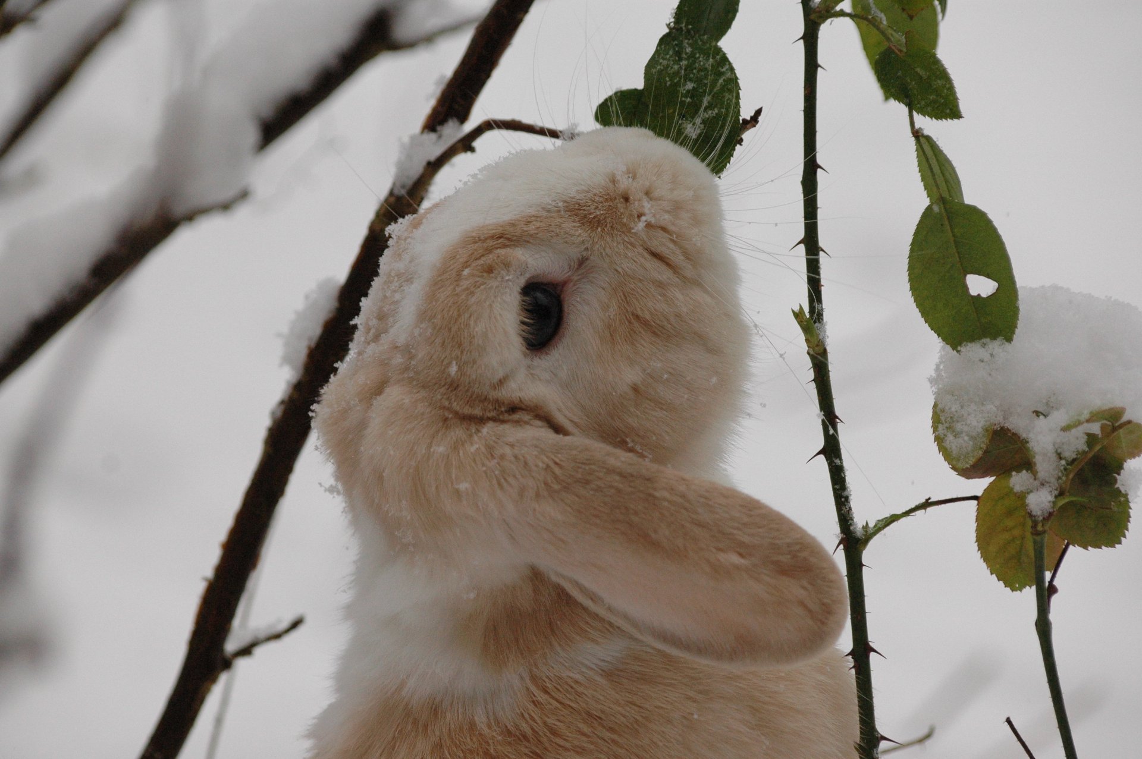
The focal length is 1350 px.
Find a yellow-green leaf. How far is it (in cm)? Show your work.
Location: (1005, 534)
Opposite edges: (995, 478), (1016, 589)
Span in the image = √((1016 - 995)² + (589 - 478)²) = 113 px
Real span ≈ 2.4 cm
Depth = focal length × real span / span in the image = 1350 × 2.4 / 113 = 28.7 cm
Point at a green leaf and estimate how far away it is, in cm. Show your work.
Location: (948, 271)
Opposite edges: (939, 203), (982, 339)
Span in the image = √((982 - 939)² + (339 - 203)²) = 143 px
Real span ≈ 3.1 cm
Depth = focal length × real span / span in the image = 1350 × 3.1 / 143 = 29.3 cm
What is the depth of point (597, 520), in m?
0.297
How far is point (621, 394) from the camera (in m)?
0.346
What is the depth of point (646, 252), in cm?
35.8
